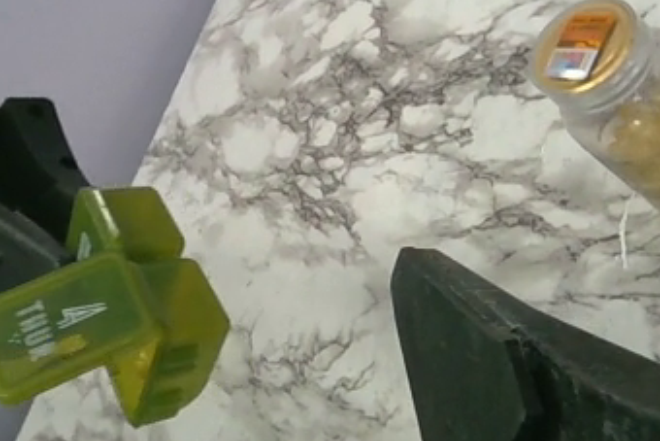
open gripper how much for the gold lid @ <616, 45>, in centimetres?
Looks like 3.8 centimetres.

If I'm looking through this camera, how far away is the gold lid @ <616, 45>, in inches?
I'd estimate 9.8 inches.

